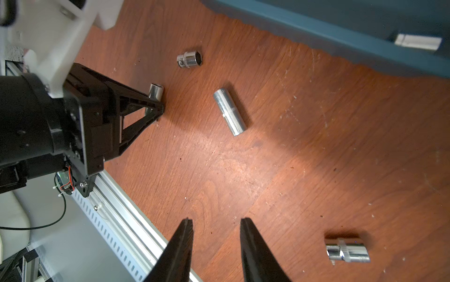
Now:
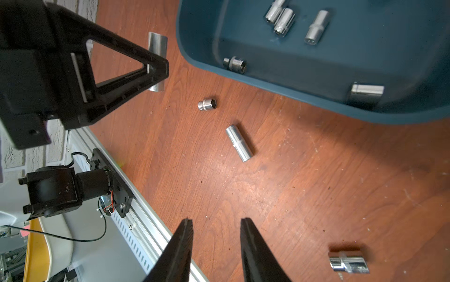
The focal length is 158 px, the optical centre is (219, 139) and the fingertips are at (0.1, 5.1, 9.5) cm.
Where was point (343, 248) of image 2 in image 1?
[340, 234]
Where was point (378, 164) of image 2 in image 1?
[399, 143]
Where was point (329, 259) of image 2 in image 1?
[325, 246]
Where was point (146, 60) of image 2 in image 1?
out of view
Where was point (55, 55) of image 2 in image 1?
out of view
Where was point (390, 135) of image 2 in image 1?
[422, 108]
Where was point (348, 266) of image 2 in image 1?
[347, 255]
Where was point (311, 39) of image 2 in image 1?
out of view
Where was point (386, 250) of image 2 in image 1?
[388, 237]
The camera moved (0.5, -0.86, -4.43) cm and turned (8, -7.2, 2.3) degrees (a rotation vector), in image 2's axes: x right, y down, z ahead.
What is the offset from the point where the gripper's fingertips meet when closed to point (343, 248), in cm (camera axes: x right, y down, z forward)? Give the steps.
Match in image 1: (340, 234)
Lens distortion: small
Without the rotation = (340, 234) rotated by (-8, 7.2, -2.3) degrees = (397, 275)
Shift in x = 397 - 343 = 54 px
Pixels from centre = 397 - 219 = 178 px
Depth = (focal length * move right - pixels from centre * move ahead) / shift = (158 * 0.5 - 178 * (-4.43)) / 54 = (79 - (-788.54)) / 54 = 867.54 / 54 = 16.1 cm
Right of the camera ~ 12.7 cm
Down from the camera ~ 10.4 cm
Offset = (right, down, depth) - fingertips = (12.7, 10.4, 16.1) - (0.1, 5.1, 9.5) = (12.6, 5.3, 6.6) cm
Is that point where the fingertips would close? no
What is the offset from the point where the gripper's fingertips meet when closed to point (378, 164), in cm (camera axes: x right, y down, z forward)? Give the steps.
Match in image 1: (399, 143)
Lens distortion: small
Without the rotation = (399, 143) rotated by (-8, 7.2, -2.3) degrees = (456, 159)
Shift in x = 456 - 378 = 78 px
Pixels from centre = 456 - 219 = 237 px
Depth = (focal length * move right - pixels from centre * move ahead) / shift = (158 * 0.5 - 237 * (-4.43)) / 78 = (79 - (-1049.91)) / 78 = 1128.91 / 78 = 14.5 cm
Right of the camera ~ 14.6 cm
Down from the camera ~ 2.1 cm
Offset = (right, down, depth) - fingertips = (14.6, 2.1, 14.5) - (0.1, 5.1, 9.5) = (14.5, -3.0, 5.0) cm
Is that point where the fingertips would close? no
